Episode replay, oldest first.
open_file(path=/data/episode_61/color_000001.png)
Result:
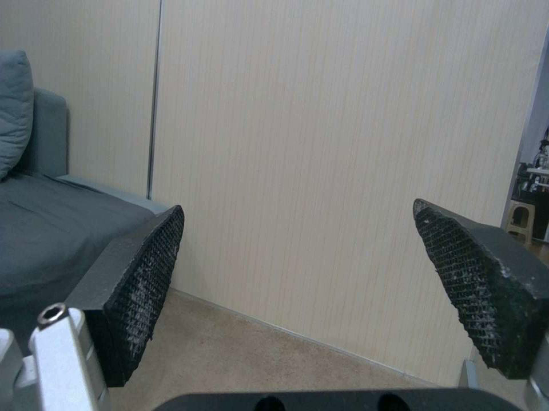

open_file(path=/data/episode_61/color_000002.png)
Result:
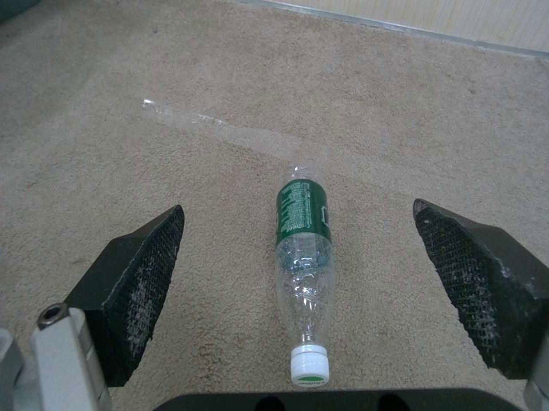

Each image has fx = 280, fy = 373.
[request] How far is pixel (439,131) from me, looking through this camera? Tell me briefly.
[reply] The distance between the lens and pixel (439,131) is 42.3 centimetres.
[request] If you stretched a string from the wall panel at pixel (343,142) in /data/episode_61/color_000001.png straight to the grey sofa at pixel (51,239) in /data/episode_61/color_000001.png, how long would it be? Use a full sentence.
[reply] The estimated distance from the grey sofa at pixel (51,239) in /data/episode_61/color_000001.png to the wall panel at pixel (343,142) in /data/episode_61/color_000001.png is 88.8 centimetres.
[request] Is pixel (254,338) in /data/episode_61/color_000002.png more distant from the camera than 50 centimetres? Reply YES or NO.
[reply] NO
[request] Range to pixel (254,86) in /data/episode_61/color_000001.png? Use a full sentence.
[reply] The range from the camera to pixel (254,86) in /data/episode_61/color_000001.png is 103.6 centimetres.
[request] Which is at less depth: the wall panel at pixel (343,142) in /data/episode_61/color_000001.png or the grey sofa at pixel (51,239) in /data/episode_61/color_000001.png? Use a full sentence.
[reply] In the comparison between the wall panel at pixel (343,142) in /data/episode_61/color_000001.png and the grey sofa at pixel (51,239) in /data/episode_61/color_000001.png, the closer to the camera is the grey sofa.
